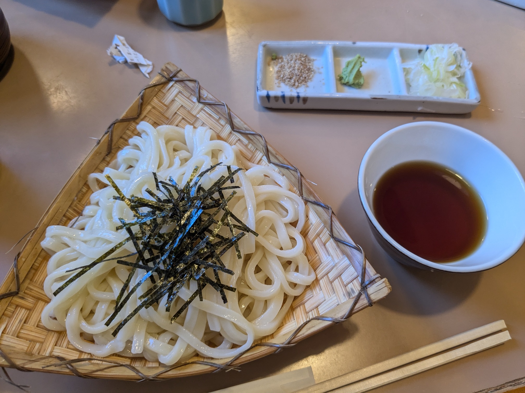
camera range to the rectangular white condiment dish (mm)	297
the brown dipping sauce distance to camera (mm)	235
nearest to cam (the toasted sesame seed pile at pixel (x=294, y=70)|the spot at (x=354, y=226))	spot at (x=354, y=226)
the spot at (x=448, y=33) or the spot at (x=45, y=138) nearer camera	spot at (x=45, y=138)
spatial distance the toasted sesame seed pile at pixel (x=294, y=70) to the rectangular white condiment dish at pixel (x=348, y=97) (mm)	62
